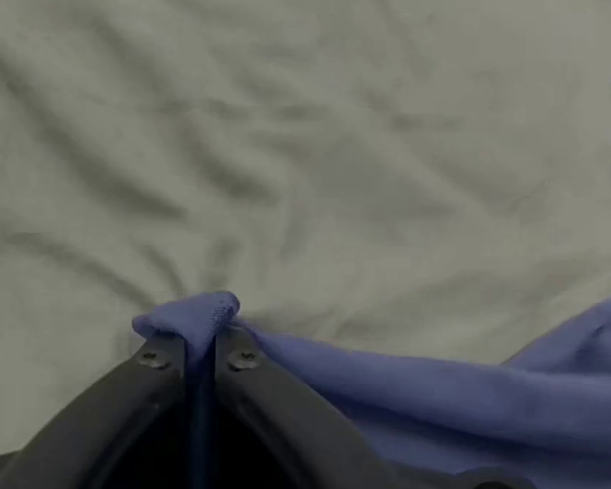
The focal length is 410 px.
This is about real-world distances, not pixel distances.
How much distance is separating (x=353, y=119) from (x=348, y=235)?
58 mm

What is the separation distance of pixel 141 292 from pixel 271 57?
0.423 feet

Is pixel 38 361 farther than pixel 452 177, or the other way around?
pixel 452 177

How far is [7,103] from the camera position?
136mm

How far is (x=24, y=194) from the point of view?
0.412ft

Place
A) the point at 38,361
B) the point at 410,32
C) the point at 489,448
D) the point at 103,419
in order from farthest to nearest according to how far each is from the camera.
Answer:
1. the point at 410,32
2. the point at 489,448
3. the point at 38,361
4. the point at 103,419

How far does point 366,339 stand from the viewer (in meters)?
0.15

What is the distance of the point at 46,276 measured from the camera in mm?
119

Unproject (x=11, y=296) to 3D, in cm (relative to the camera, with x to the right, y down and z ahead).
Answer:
(-9.5, 2.2, 11.3)

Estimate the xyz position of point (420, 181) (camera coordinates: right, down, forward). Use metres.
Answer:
(0.052, -0.026, 0.180)

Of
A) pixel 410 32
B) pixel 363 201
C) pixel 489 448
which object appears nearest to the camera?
pixel 489 448

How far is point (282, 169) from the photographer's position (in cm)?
16.2

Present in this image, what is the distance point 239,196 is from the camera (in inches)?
5.99

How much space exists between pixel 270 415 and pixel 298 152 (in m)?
0.12

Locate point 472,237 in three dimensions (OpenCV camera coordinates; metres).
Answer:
(0.074, 0.000, 0.177)

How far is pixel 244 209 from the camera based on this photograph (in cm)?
15.1

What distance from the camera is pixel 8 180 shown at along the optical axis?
125 mm

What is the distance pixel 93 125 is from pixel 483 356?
0.18m

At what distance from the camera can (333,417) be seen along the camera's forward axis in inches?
3.13

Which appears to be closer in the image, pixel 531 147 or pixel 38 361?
pixel 38 361

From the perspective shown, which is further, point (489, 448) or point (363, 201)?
point (363, 201)

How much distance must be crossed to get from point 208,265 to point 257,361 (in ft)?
0.17

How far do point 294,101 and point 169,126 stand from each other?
0.06 meters
